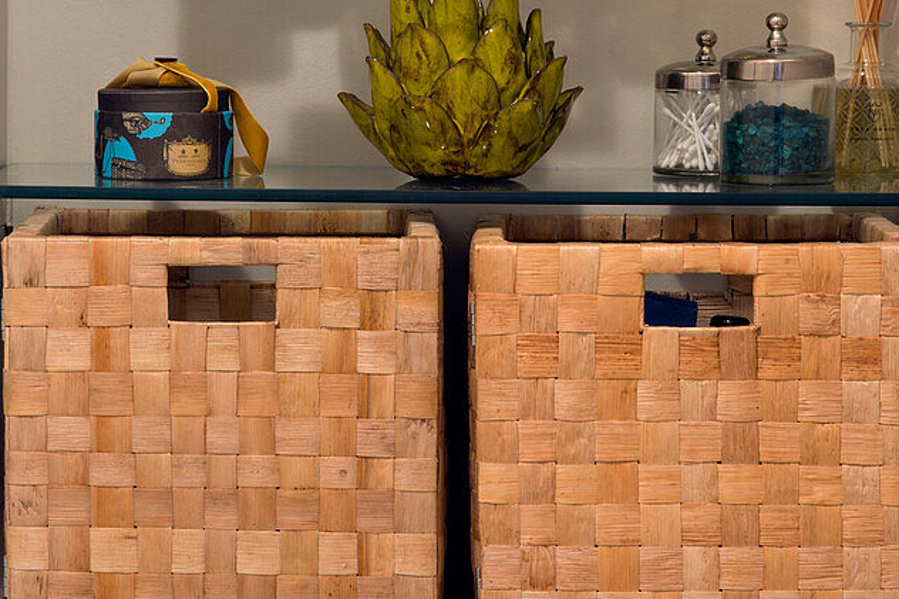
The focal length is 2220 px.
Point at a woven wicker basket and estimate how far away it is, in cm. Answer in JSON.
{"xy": [696, 450], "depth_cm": 157.0}
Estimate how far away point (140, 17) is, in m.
1.776
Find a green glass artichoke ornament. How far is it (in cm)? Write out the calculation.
Position in the image: (460, 83)
Edge pixels: (369, 51), (566, 121)
Apparent span = √((566 - 369)² + (121 - 51)²) = 209 px
True span ≈ 15.4 cm
Distance = focal length × true span / apparent span = 2220 × 15.4 / 209 = 163.6 cm
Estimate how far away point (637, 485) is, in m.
1.571
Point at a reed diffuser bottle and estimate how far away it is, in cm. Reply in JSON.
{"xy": [871, 63], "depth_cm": 169.2}
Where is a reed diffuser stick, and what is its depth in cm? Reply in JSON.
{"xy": [871, 26], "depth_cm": 170.4}
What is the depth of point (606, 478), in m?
1.571
